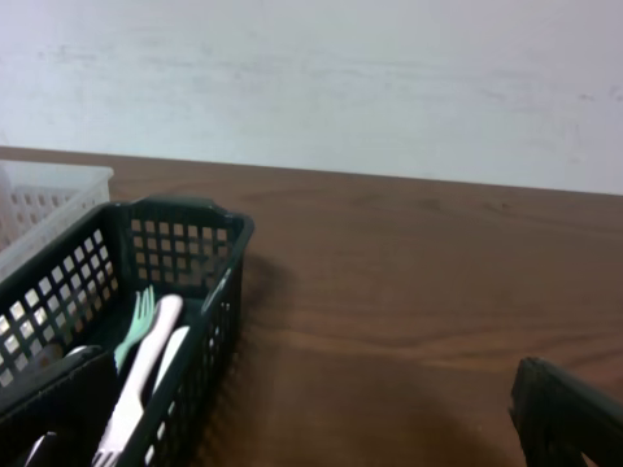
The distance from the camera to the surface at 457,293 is 390 mm.
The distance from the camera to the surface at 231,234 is 324 mm.
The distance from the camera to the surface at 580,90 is 519 mm.
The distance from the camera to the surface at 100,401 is 91 mm.
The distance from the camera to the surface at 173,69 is 557 mm.
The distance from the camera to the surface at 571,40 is 489 mm.
